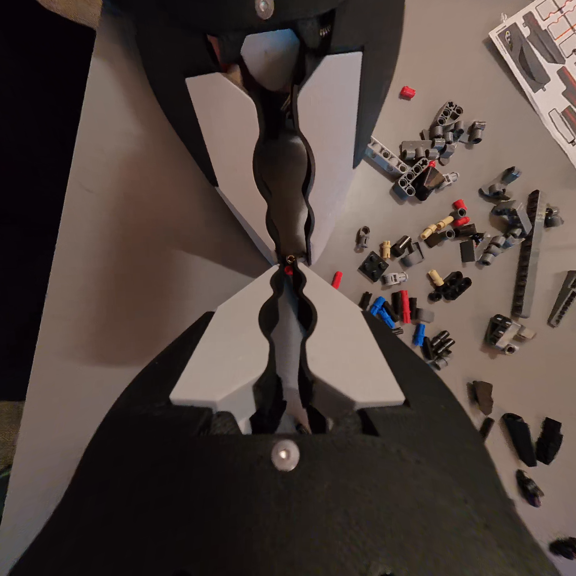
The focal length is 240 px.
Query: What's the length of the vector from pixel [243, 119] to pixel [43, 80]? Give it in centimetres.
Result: 26
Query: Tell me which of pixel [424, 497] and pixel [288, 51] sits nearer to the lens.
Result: pixel [424, 497]
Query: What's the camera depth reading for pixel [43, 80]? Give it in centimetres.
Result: 21
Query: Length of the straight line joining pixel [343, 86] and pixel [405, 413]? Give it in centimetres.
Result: 12
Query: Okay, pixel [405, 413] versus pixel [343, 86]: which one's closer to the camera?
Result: pixel [405, 413]
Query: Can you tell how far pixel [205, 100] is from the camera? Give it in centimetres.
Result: 10
